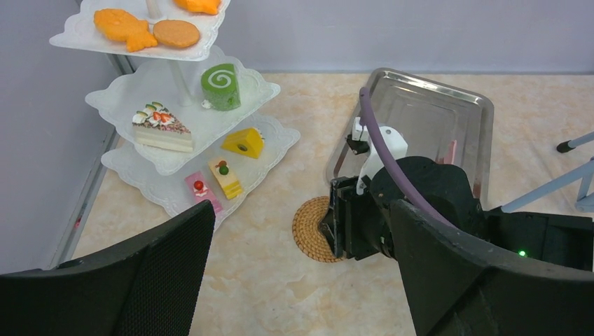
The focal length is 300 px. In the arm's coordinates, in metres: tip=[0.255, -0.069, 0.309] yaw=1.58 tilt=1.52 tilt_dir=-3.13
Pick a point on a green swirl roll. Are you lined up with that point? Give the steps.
Green swirl roll: at (219, 77)
Where the gripper would land if lowered vertically: (293, 323)
Error right in the image ≈ -0.107 m
Error up in the image ≈ 0.265 m
Image right, in the arm's axes = (cos(yaw), sin(yaw)) = (cos(1.58), sin(1.58)) = (-0.009, 1.000)
Image up, in the arm's axes = (-sin(yaw), cos(yaw)) = (-1.000, -0.009)
Move = error right × image right + error up × image up = -0.107 × (-0.009, 1.000) + 0.265 × (-1.000, -0.009) = (-0.264, -0.109) m
Goal = tip + move = (0.255, -0.069) + (-0.264, -0.109) = (-0.009, -0.178) m
Distance to move = √((-0.264)² + (-0.109)²) = 0.286 m
Lined up (within 0.02 m)? 0.286 ≥ 0.02, so no
